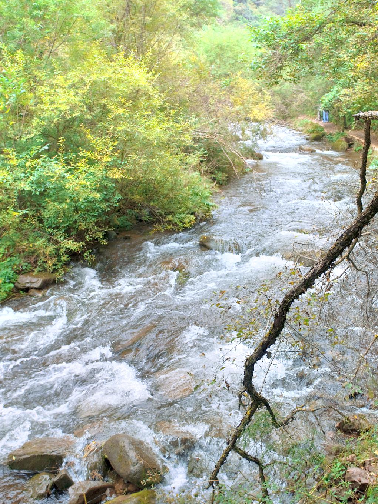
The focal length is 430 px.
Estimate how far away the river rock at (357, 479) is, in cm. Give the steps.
Edges: (347, 468), (368, 488)
Physical size: about 24.9 cm
Size in pixels = sqrt((368 - 347)^2 + (488 - 468)^2) = 29 px
Distance = focal length * physical size / size in pixels = 430 * 24.9 / 29 = 369.2 cm
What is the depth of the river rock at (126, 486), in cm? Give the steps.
Edges: (114, 479), (138, 491)
Physical size: about 27.4 cm
Size in pixels = sqrt((138 - 114)^2 + (491 - 479)^2) = 27 px
Distance = focal length * physical size / size in pixels = 430 * 27.4 / 27 = 436.4 cm
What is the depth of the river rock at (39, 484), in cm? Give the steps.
Edges: (25, 485), (52, 485)
Physical size: about 28.8 cm
Size in pixels = 52 - 25 = 27 px
Distance = focal length * physical size / size in pixels = 430 * 28.8 / 27 = 458.7 cm
